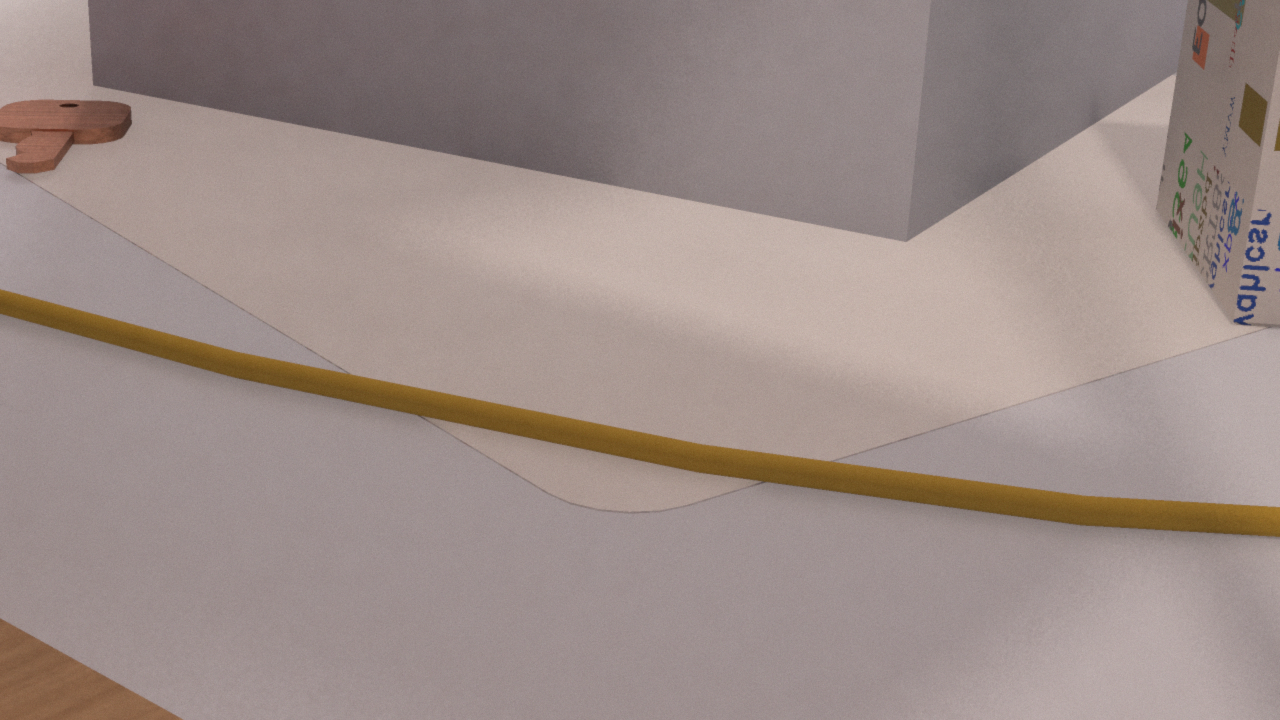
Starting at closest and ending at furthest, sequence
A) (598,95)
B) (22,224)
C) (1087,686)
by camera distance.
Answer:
1. (1087,686)
2. (22,224)
3. (598,95)

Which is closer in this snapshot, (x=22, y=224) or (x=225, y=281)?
(x=225, y=281)

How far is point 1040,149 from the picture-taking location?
1.283 feet

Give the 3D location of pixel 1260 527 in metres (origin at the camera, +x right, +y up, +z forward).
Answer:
(0.074, -0.020, 0.216)

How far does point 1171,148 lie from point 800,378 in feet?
0.401

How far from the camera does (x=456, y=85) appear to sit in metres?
0.366

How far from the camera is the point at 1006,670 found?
185mm

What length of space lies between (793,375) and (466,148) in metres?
0.131

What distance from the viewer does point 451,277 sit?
29.6cm

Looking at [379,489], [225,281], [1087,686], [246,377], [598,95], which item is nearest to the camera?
[1087,686]

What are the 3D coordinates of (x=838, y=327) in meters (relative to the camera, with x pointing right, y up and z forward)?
(0.031, 0.005, 0.282)

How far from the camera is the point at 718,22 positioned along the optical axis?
333 mm

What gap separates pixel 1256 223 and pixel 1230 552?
88mm

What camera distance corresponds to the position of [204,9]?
39.3 centimetres

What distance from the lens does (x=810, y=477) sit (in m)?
0.223

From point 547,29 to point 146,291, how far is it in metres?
0.105

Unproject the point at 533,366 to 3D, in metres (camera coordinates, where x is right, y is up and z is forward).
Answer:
(-0.015, -0.001, 0.260)

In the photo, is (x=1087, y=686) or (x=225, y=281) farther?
(x=225, y=281)

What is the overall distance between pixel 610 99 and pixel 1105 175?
0.357ft

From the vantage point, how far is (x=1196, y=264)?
31.8 centimetres

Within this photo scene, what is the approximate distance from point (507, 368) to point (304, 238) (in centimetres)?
7.0

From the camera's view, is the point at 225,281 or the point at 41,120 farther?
the point at 41,120

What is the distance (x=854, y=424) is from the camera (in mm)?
245
